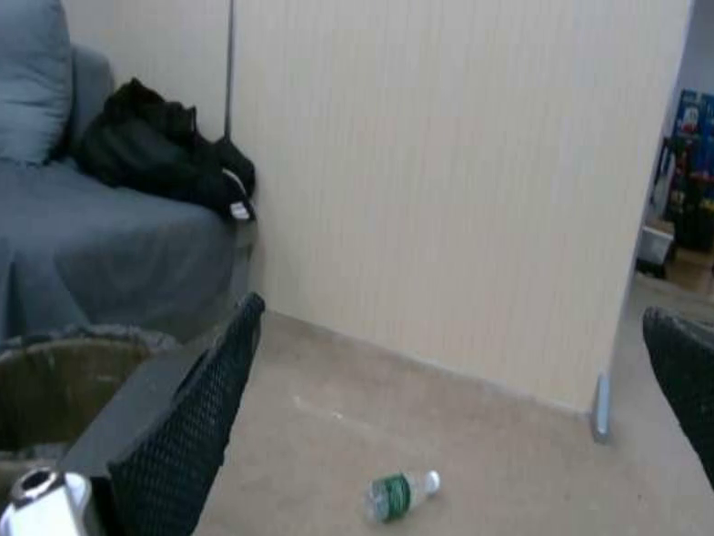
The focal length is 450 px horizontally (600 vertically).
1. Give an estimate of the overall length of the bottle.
0.153m.
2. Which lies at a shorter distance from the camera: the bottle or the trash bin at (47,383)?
The trash bin.
